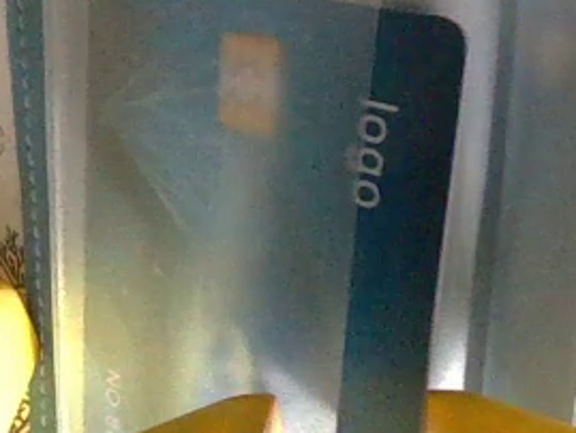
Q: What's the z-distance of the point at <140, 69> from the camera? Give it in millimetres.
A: Roughly 107 millimetres.
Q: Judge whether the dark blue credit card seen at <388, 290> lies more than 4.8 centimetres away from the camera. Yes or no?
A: Yes.
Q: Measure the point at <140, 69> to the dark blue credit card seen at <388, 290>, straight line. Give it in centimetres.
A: Looks like 4.3 centimetres.
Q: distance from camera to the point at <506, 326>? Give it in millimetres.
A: Close to 91 millimetres.
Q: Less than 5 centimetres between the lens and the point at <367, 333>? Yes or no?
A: No.
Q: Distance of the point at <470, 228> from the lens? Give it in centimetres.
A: It's about 9.1 centimetres away.
